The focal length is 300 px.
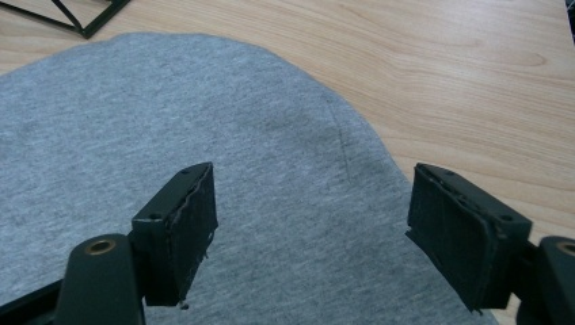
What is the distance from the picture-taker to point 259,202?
0.434 ft

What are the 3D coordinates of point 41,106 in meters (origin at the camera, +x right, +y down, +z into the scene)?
(-0.124, -0.029, 0.147)

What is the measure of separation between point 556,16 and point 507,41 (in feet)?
0.179

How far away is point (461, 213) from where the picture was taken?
73mm

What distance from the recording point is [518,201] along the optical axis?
0.477 feet

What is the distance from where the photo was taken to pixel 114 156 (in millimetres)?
139

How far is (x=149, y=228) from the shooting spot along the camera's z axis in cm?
6.4

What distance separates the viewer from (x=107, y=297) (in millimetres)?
50

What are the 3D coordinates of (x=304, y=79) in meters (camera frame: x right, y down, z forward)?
(0.010, -0.045, 0.157)

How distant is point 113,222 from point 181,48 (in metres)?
0.102

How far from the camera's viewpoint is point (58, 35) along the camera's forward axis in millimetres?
180

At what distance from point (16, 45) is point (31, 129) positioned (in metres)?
0.074

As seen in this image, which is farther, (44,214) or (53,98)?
(53,98)

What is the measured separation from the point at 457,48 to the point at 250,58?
139 mm

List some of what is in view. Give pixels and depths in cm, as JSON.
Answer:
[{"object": "grey knit", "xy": [205, 136], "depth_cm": 14.6}]

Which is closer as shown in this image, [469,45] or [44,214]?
[44,214]

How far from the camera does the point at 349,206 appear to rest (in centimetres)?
13.3
